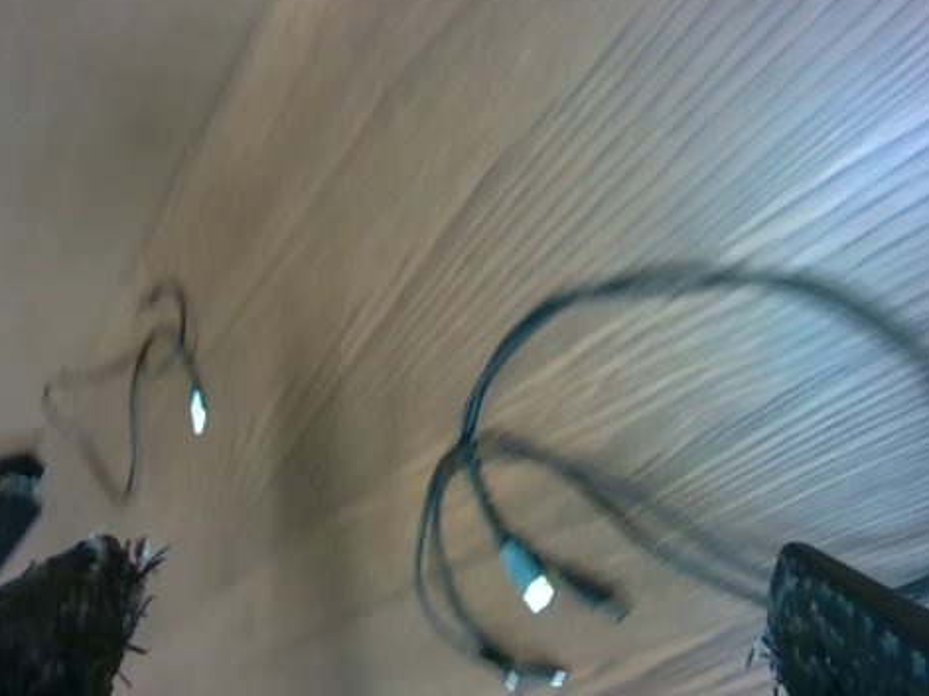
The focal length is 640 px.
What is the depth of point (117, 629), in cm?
8.9
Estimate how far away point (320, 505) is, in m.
0.54
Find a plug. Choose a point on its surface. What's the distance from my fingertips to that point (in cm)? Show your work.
Where the fingertips would meet: pixel (460, 572), depth ≈ 9.5 cm
Plug: pixel (521, 566), depth ≈ 40.1 cm
Ahead = object depth − fingertip depth = 40.1 − 9.5 = 30.6 cm
Right of the fingertips ≈ 3.8 cm
Down from the fingertips ≈ 10.9 cm
Total distance = √(ahead² + right² + down²) = √(30.6² + 3.8² + 10.9²) = 32.7 cm
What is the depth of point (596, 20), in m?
0.33
